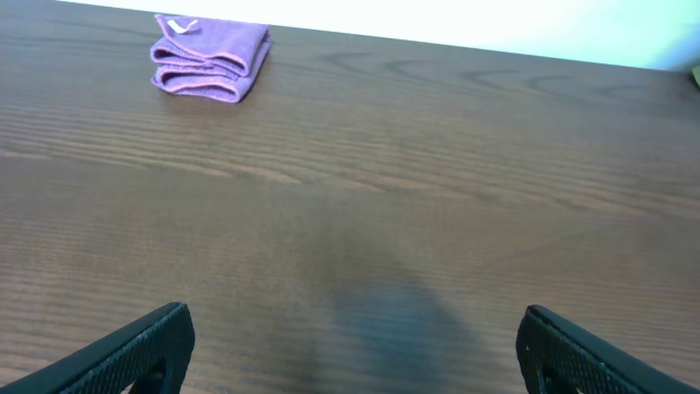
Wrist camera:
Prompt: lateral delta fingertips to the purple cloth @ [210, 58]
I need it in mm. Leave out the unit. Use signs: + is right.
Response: -153

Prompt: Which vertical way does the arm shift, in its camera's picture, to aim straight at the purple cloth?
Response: up

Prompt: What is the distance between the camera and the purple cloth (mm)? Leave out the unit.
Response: 378

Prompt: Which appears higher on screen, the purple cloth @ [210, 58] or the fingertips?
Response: the purple cloth @ [210, 58]

